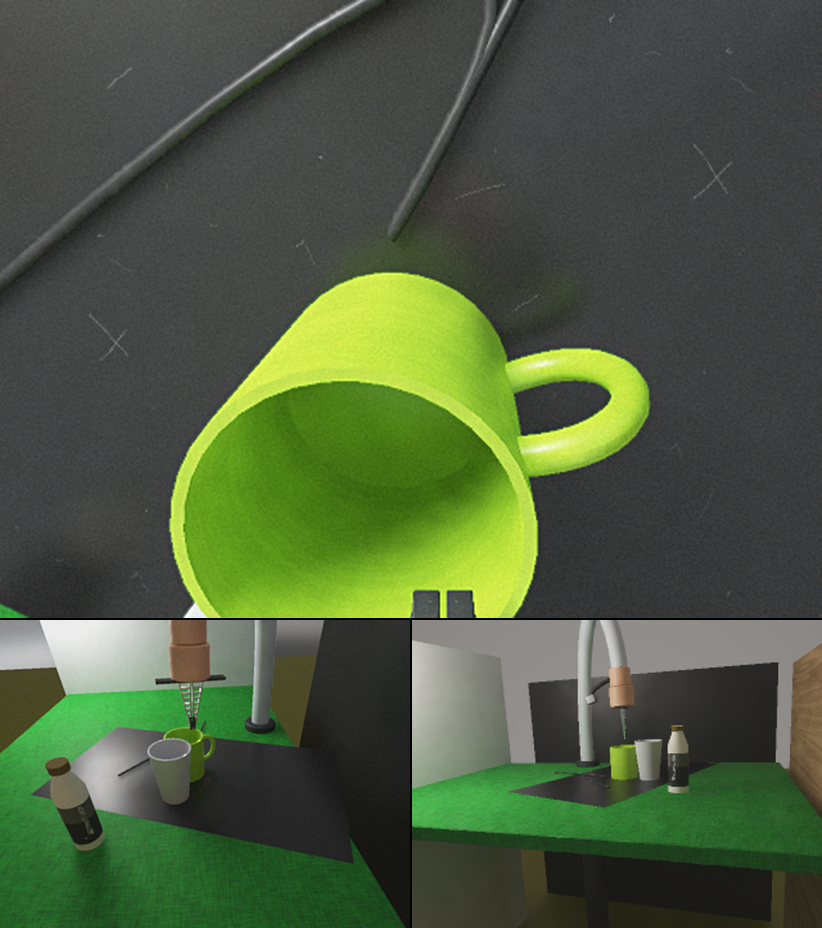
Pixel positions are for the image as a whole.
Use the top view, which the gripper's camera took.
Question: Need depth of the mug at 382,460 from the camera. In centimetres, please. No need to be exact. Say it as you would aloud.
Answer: Twenty-five centimetres

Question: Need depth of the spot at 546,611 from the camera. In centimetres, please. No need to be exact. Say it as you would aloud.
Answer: Twenty-seven centimetres

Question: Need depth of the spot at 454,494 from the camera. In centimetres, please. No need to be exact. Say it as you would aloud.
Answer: Twenty-three centimetres

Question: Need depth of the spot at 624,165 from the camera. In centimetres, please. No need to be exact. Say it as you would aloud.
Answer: Twenty-two centimetres

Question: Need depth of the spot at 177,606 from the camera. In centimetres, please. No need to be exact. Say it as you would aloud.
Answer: Twenty-eight centimetres

